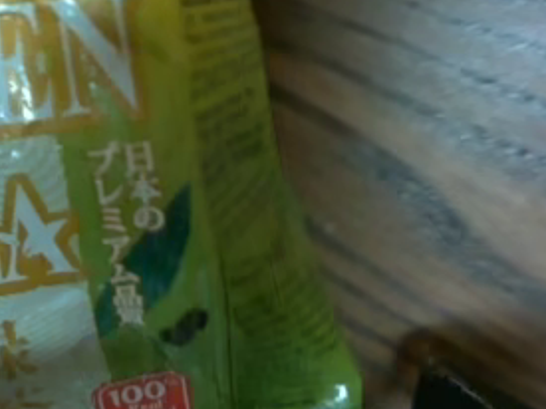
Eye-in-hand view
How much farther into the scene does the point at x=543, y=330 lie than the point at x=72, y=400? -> From the camera, the point at x=543, y=330 is more distant than the point at x=72, y=400 by 38 mm.
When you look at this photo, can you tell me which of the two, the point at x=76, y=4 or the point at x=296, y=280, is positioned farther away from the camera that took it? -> Depth comparison of the point at x=76, y=4 and the point at x=296, y=280: the farther is the point at x=296, y=280.
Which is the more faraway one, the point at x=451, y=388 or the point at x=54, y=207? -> Depth comparison of the point at x=451, y=388 and the point at x=54, y=207: the farther is the point at x=451, y=388.
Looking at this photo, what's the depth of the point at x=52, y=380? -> Measured from the camera, the point at x=52, y=380 is 67 mm away.
